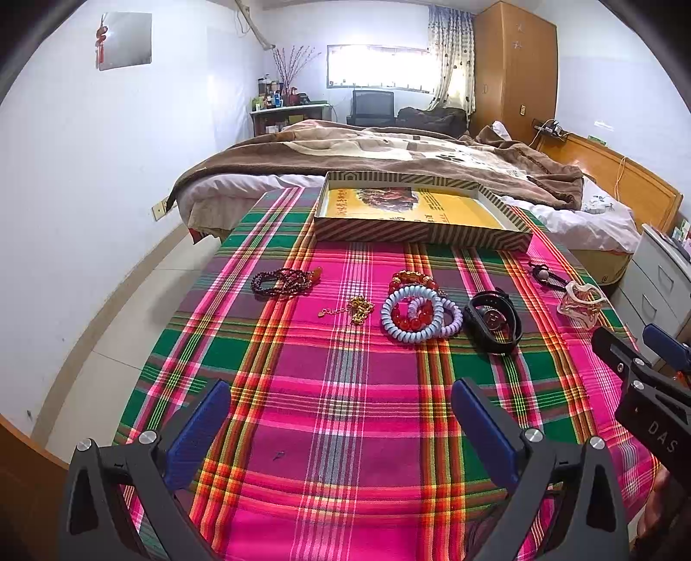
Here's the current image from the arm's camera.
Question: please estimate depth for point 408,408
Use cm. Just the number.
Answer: 17.5

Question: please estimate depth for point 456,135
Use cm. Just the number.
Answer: 200.8

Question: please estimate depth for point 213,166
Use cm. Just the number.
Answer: 68.4

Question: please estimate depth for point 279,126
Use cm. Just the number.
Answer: 217.7

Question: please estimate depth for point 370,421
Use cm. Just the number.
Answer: 16.8

